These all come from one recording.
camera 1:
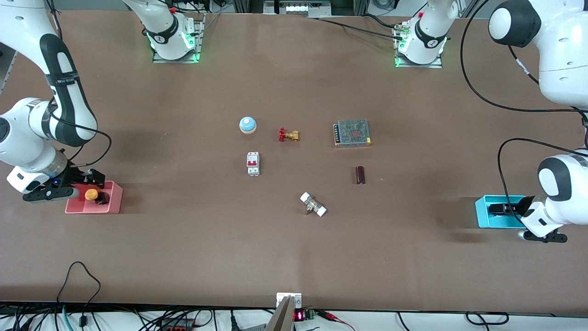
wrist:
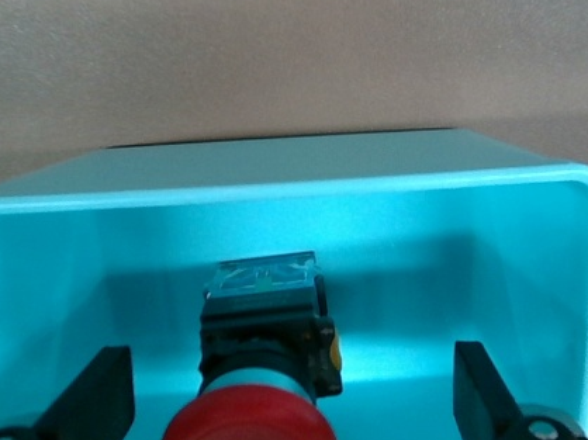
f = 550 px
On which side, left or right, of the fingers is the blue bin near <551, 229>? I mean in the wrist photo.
right

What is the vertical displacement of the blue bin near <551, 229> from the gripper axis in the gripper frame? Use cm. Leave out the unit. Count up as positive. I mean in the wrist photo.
4.6

